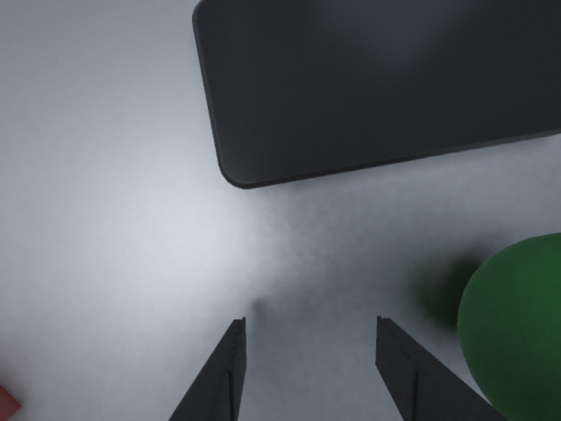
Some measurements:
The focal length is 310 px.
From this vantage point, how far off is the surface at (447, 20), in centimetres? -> 11.5 centimetres
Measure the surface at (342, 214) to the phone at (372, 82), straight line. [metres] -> 0.050 metres
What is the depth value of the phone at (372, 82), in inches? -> 4.4 inches
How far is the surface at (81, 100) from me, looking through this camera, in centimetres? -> 11.0 centimetres
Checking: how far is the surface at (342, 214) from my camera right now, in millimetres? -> 119 millimetres
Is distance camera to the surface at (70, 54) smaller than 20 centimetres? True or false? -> true
